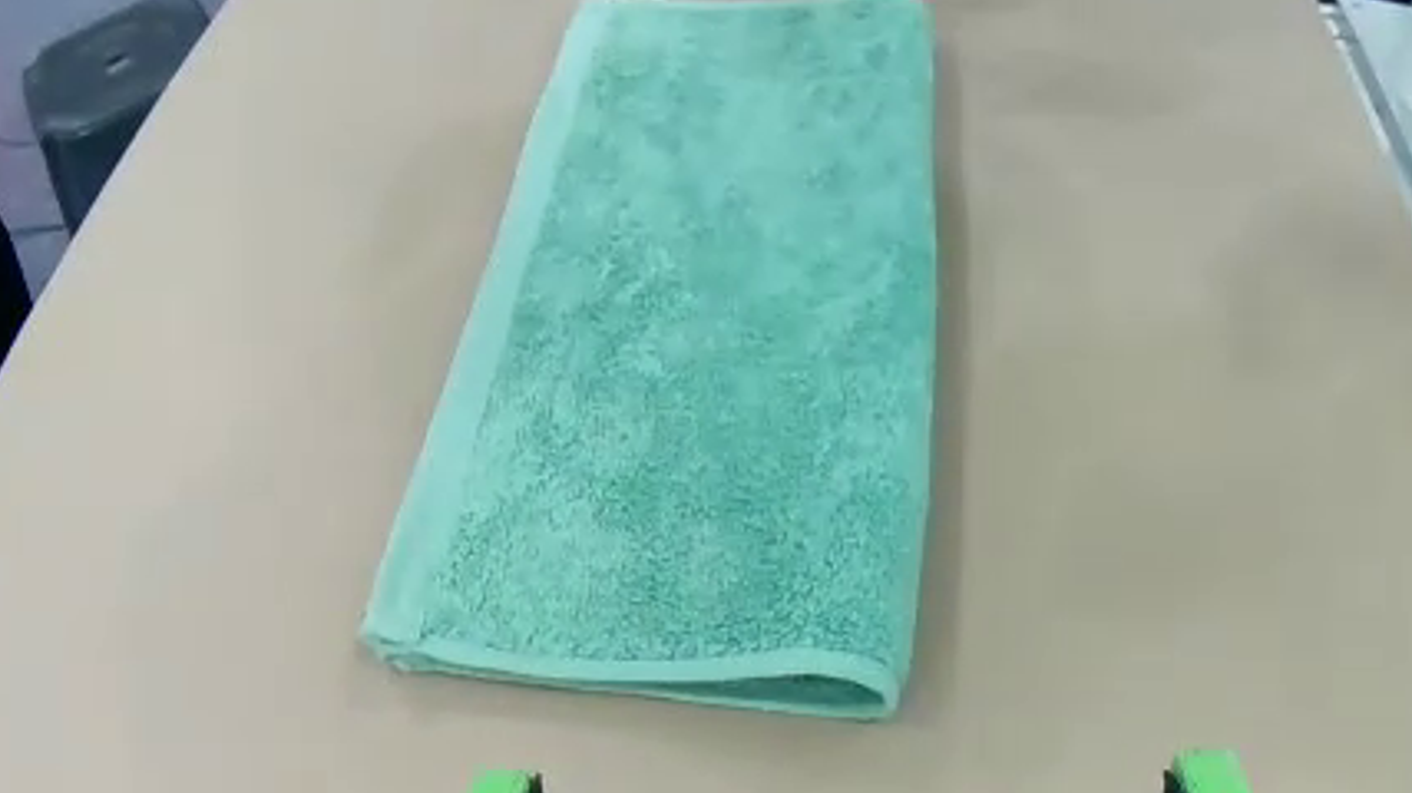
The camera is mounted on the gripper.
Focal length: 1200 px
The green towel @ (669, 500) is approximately 6.7 in in width.
